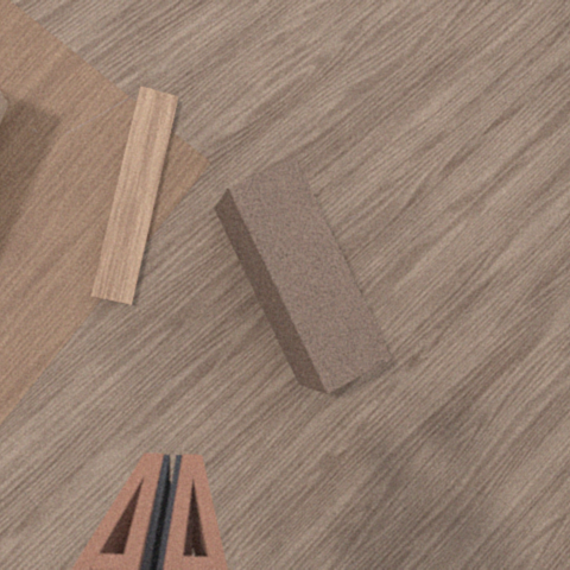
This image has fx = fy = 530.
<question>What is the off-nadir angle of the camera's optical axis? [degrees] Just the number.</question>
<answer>17</answer>
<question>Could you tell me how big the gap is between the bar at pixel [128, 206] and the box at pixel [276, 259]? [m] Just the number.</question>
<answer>0.049</answer>
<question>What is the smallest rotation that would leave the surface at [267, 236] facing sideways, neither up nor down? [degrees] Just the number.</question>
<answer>90</answer>
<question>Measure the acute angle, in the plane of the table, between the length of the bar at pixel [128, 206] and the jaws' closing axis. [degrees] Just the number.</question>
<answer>80</answer>
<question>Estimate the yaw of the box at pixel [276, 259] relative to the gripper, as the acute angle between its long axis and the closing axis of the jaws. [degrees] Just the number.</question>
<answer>62</answer>
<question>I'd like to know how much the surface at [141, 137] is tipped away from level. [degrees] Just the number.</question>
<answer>0</answer>
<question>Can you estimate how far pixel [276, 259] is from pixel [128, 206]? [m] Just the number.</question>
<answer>0.131</answer>
